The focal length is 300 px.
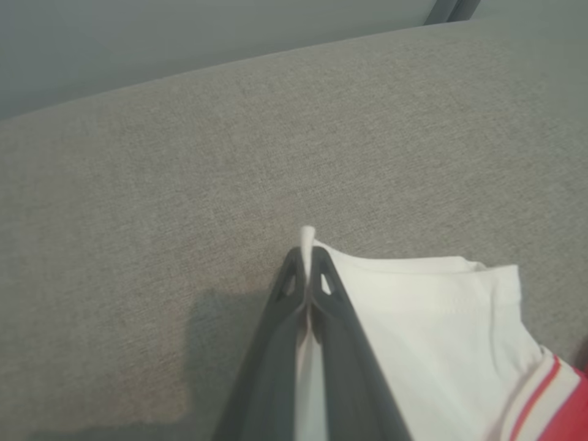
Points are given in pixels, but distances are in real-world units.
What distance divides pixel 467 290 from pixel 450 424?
59mm

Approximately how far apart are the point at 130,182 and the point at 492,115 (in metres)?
0.22

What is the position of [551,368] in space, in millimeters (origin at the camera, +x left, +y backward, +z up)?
(-122, -128, -70)

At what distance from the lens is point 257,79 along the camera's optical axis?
0.17 metres

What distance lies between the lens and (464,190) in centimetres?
16.3

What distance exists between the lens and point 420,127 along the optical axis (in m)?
0.18

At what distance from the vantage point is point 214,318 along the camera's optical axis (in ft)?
0.39

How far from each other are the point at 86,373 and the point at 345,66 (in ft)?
0.66

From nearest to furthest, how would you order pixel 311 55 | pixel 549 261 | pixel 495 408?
pixel 495 408 < pixel 549 261 < pixel 311 55

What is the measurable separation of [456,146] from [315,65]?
0.321 feet

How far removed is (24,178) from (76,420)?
10.0 centimetres

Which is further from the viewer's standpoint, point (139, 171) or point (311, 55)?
point (311, 55)

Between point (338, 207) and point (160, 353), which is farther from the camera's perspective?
point (338, 207)

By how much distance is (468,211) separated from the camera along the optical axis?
15.8cm

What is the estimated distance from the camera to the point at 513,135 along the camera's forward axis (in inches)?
7.42

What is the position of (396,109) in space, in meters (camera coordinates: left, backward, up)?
(-0.062, -0.179, 0.066)

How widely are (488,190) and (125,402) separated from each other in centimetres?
20.0

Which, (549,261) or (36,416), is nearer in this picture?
(36,416)

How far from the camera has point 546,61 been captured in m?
0.23

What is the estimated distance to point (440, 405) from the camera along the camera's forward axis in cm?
11.8

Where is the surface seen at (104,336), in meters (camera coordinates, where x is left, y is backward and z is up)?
(0.069, -0.111, -0.043)

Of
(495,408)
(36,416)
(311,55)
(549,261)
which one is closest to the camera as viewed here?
(36,416)

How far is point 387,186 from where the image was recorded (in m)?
0.16
